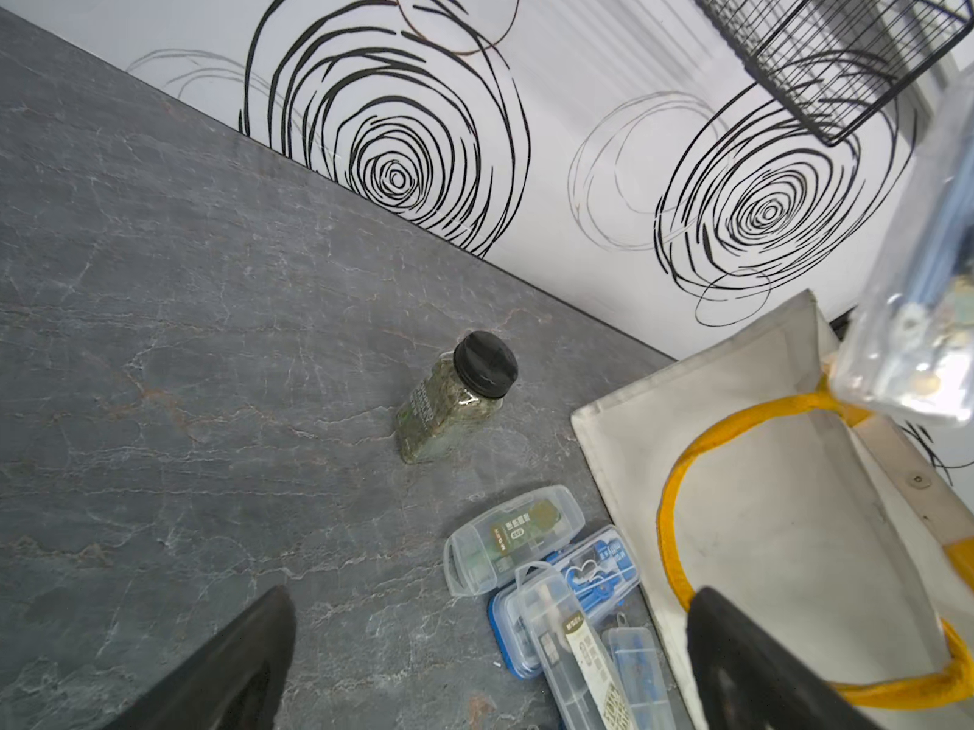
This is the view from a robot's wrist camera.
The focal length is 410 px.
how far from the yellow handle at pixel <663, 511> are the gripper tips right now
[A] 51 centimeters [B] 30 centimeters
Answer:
B
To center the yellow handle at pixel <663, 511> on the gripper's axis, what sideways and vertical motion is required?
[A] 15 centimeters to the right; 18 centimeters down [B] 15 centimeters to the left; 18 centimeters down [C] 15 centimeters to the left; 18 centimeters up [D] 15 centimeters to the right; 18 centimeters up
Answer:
A
